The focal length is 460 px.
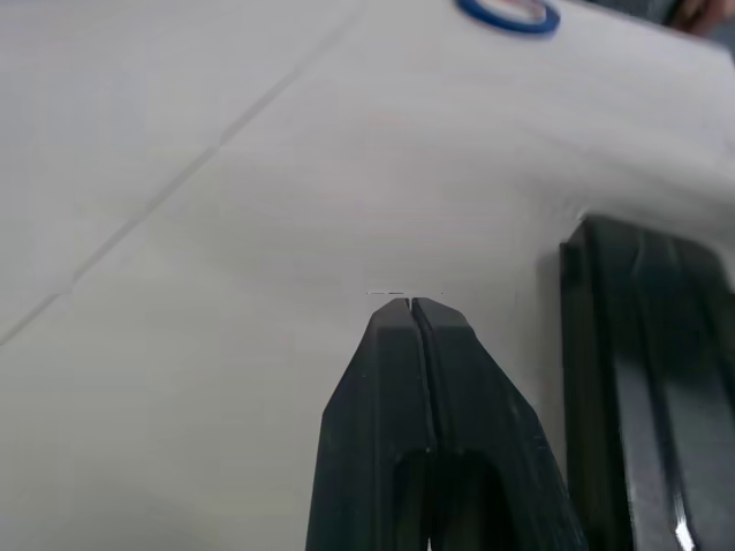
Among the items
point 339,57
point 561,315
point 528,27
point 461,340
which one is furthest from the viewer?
point 528,27

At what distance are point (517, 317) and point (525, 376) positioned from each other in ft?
0.108

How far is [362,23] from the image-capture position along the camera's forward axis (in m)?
0.425

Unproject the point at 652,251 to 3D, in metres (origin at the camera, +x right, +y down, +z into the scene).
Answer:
(0.153, -0.013, 0.242)

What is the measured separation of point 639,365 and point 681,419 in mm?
25

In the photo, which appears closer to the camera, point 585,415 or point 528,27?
point 585,415

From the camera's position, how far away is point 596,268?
229 millimetres

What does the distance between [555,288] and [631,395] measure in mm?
77

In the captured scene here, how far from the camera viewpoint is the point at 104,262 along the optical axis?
212mm

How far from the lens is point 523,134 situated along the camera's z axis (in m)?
0.339

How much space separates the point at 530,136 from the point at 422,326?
1.012ft

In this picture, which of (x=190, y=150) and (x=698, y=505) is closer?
(x=698, y=505)

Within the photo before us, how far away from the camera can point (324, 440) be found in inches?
2.44

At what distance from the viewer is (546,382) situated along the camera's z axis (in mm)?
208

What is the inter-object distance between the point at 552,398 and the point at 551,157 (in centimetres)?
19.2

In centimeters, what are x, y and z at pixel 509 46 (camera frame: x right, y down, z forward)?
(14.1, -22.8, 45.0)

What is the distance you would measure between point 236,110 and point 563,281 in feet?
0.761

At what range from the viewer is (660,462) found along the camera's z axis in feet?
0.537

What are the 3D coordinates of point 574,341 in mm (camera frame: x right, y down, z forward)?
(99, 32, 217)

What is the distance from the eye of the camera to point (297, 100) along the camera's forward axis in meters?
0.322

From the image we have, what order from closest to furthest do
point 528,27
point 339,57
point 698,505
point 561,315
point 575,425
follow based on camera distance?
point 698,505
point 575,425
point 561,315
point 339,57
point 528,27

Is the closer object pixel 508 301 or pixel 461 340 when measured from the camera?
pixel 461 340

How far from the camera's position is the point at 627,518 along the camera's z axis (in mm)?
151
